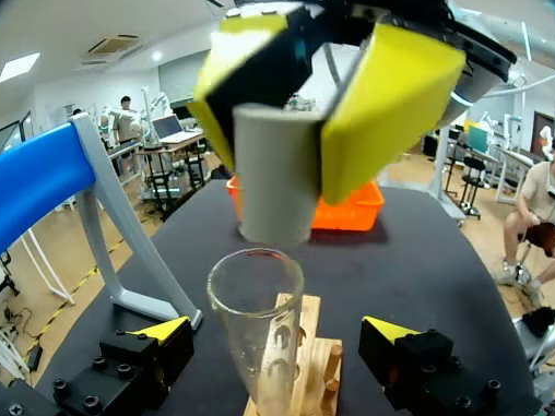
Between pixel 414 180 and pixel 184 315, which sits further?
pixel 414 180

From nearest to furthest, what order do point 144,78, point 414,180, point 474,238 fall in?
point 474,238 < point 414,180 < point 144,78

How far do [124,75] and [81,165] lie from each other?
591.9cm

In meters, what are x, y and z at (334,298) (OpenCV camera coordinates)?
(0.078, 0.121, 0.289)

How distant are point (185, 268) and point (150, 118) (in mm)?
2817

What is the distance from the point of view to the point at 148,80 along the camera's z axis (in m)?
4.727

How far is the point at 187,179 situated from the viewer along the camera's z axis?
99.69 inches

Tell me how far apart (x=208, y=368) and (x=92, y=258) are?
2207 millimetres

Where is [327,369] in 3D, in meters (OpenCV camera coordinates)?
(0.043, 0.134, 0.158)

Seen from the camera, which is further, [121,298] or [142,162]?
[142,162]

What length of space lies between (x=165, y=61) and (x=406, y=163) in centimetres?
596.3

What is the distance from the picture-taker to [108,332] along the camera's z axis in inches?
9.02

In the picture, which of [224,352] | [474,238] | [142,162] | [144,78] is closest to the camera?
[224,352]

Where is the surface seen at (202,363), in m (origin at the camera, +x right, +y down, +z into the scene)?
(-0.085, 0.171, 0.207)

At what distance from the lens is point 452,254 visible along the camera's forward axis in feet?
1.129

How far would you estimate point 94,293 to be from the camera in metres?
1.249

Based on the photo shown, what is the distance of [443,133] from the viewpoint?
5.981 ft

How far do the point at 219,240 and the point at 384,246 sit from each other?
0.304 m

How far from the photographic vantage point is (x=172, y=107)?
5.356m

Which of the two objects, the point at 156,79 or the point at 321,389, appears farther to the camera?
the point at 156,79

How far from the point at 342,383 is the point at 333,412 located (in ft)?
0.136

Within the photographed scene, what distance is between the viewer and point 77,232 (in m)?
2.122

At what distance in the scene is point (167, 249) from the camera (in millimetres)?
406
